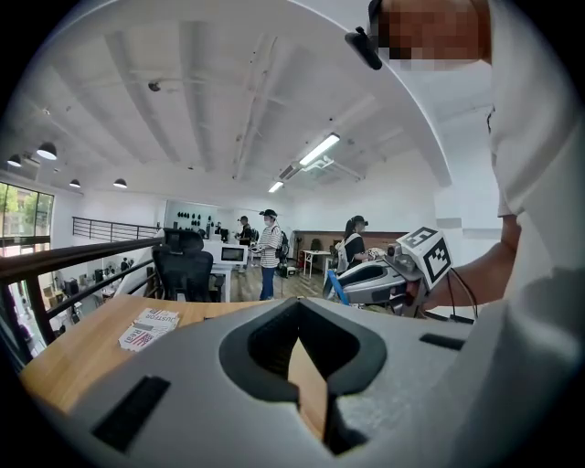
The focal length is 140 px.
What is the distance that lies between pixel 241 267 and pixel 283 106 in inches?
157.75

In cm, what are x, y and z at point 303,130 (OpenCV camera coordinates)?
(20.0, -221.3, 257.6)

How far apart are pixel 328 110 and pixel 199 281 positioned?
3092 mm

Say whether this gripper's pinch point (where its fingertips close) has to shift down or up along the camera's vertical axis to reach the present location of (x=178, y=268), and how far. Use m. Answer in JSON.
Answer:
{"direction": "down", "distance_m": 0.219}

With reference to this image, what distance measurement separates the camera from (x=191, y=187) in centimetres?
494.9

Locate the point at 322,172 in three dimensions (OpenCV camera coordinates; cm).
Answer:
(86.7, -184.3, 396.4)

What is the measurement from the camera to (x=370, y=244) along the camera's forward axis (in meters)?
3.02

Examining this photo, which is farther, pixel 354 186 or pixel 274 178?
pixel 274 178

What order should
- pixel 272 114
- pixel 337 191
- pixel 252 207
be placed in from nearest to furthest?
pixel 272 114 < pixel 337 191 < pixel 252 207

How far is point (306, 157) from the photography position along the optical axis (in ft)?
9.03

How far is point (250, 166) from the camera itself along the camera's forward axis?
4517mm

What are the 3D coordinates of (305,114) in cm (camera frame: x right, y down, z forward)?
(22.8, -223.9, 214.3)

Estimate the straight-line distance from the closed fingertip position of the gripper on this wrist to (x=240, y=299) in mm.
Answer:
2468

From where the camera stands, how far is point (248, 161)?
4158 millimetres

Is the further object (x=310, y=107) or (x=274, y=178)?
(x=274, y=178)

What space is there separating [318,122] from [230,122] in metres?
1.97

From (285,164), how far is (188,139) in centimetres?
309.4

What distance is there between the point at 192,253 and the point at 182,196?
19.244 feet

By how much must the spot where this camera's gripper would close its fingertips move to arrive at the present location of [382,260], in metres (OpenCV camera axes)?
(0.167, 0.003, 0.133)

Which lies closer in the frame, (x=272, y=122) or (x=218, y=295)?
(x=218, y=295)

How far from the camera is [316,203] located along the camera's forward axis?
4968 mm

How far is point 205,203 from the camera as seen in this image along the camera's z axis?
5221 millimetres

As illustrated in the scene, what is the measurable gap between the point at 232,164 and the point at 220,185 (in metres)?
1.32

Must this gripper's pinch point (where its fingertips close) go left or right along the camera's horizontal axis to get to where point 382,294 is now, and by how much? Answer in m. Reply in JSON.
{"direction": "right", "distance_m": 0.121}

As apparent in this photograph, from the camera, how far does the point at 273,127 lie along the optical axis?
259.4 cm

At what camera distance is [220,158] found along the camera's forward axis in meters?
4.12

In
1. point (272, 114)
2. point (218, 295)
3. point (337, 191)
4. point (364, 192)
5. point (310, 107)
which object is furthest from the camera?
point (337, 191)
